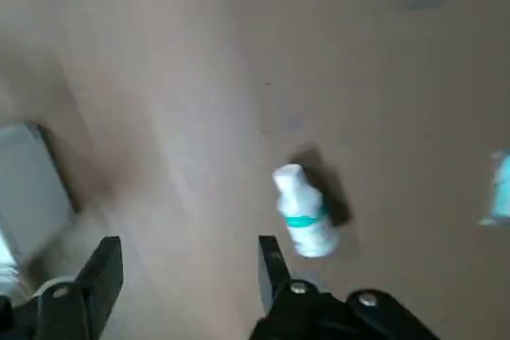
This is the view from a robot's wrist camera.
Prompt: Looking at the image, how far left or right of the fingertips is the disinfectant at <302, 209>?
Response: Right by 4.1 inches

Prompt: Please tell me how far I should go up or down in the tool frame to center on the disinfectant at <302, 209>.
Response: Down by 2.6 inches

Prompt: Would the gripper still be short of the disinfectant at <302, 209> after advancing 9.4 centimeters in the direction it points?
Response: Yes

